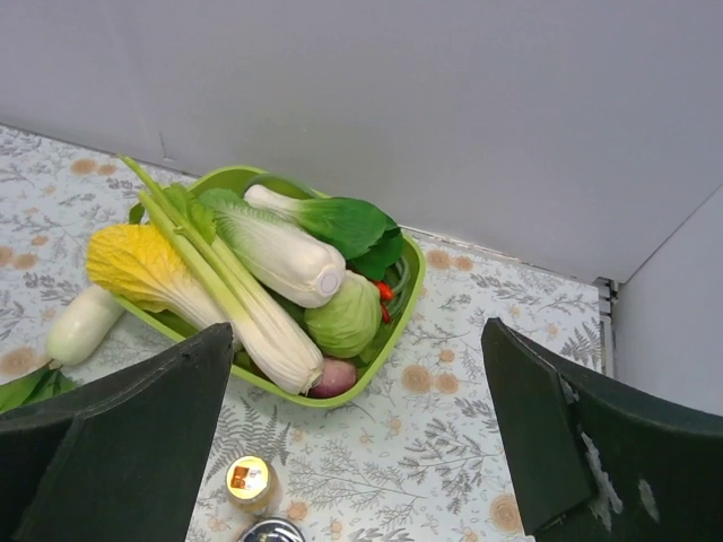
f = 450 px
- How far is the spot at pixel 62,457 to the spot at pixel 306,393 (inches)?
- approx. 15.9 in
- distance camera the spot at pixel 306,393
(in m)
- approx. 0.458 m
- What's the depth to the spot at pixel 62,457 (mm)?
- approx. 65 mm
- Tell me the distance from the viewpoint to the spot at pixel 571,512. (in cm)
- approx. 8.8 cm
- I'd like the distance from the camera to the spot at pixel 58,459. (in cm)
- approx. 6.4 cm
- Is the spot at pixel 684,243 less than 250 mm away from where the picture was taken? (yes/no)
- no
